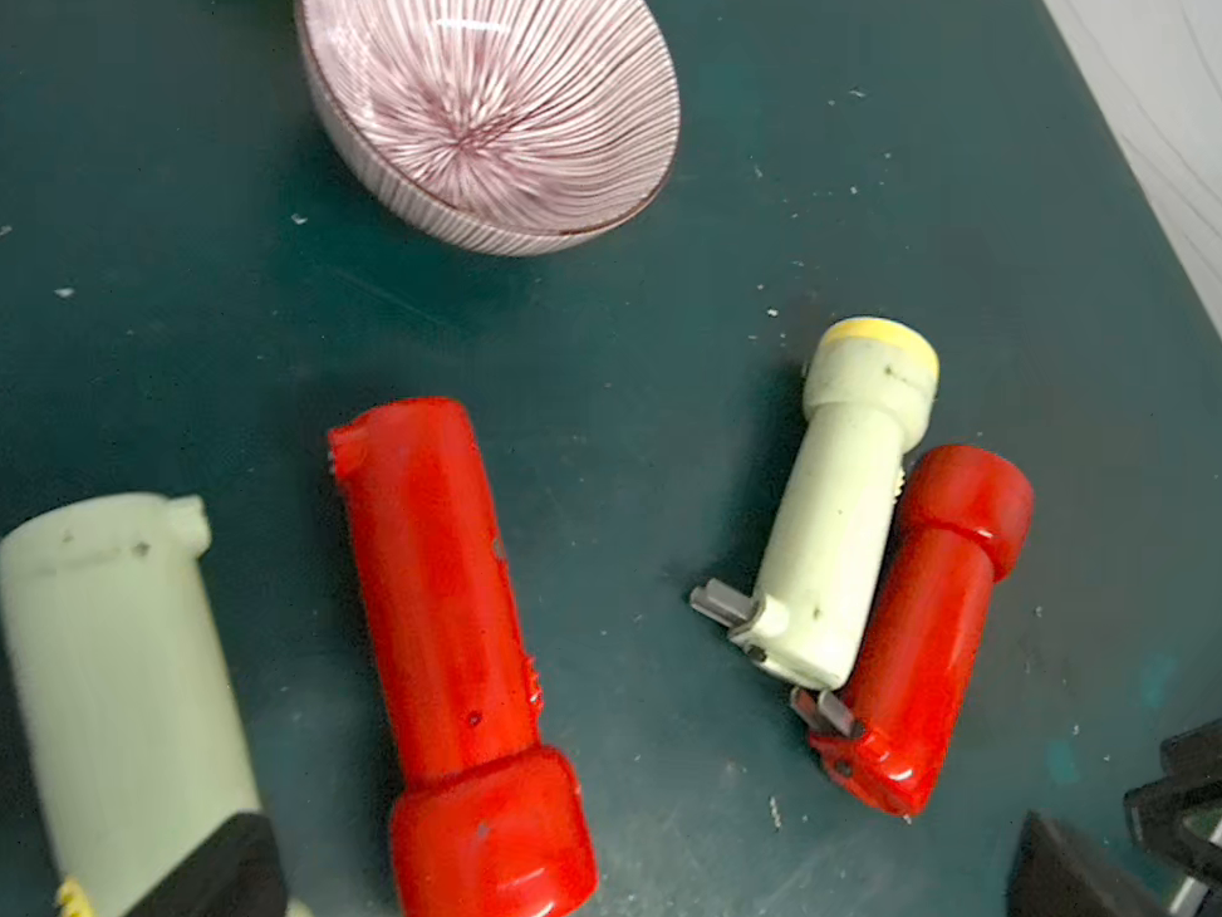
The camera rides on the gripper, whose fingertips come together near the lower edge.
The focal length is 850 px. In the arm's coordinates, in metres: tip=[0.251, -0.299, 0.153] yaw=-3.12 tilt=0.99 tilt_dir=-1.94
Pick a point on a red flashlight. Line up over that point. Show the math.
Red flashlight: pixel (496, 873)
Spot straight below the gripper: (360, 825)
Gap right in the image: about 0.022 m
Gap up in the image: about -0.008 m
Image right, in the arm's axes = (cos(yaw), sin(yaw)) = (cos(-3.12), sin(-3.12)) = (-1.000, -0.022)
Image up, in the arm's axes = (-sin(yaw), cos(yaw)) = (0.022, -1.000)
Move = gap right * image right + gap up * image up = 0.022 * (-1.000, -0.022) + (-0.008) * (0.022, -1.000) = (-0.022, 0.008) m
Goal = tip + move = (0.251, -0.299) + (-0.022, 0.008) = (0.229, -0.291) m
Distance to move = sqrt((-0.022)^2 + 0.008^2) = 0.023 m
Lined up already (within 0.02 m)? 0.023 >= 0.02, so no
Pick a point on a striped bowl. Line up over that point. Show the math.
Striped bowl: pixel (479, 30)
Spot straight below the gripper: (360, 825)
Gap right in the image: about 0.004 m
Gap up in the image: about 0.222 m
Image right, in the arm's axes = (cos(yaw), sin(yaw)) = (cos(-3.12), sin(-3.12)) = (-1.000, -0.022)
Image up, in the arm's axes = (-sin(yaw), cos(yaw)) = (0.022, -1.000)
Move = gap right * image right + gap up * image up = 0.004 * (-1.000, -0.022) + 0.222 * (0.022, -1.000) = (0.001, -0.222) m
Goal = tip + move = (0.251, -0.299) + (0.001, -0.222) = (0.252, -0.521) m
Distance to move = sqrt(0.001^2 + (-0.222)^2) = 0.222 m
Lined up already (within 0.02 m)? 0.222 >= 0.02, so no
